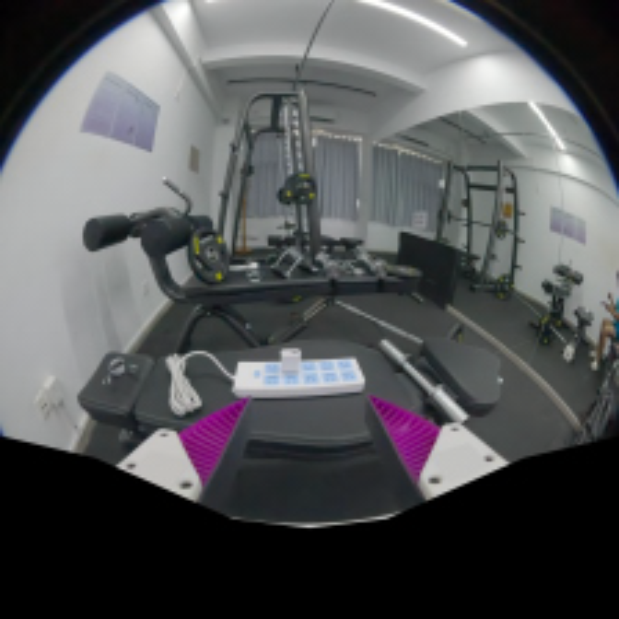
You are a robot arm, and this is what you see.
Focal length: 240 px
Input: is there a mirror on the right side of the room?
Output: yes, there is
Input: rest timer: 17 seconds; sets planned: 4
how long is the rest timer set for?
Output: the rest timer is set for 17 seconds.
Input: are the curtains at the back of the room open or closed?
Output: closed
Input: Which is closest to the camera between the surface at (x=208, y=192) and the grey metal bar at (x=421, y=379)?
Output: The grey metal bar at (x=421, y=379).
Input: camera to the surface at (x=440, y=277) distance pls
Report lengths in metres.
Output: 2.44 m.
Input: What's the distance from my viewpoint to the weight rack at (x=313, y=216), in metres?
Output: 2.28 m.
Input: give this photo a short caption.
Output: gripper's view of a small home-style gym
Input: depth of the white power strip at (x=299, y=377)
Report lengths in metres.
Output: 0.54 m.
